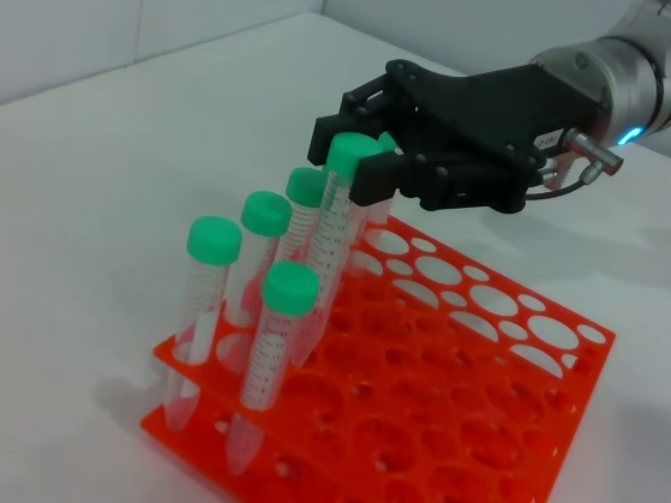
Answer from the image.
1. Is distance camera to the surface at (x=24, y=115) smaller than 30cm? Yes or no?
no
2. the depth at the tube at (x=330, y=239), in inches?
12.7in
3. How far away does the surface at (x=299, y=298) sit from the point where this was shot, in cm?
27.0cm
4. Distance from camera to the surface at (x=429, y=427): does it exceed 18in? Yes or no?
no
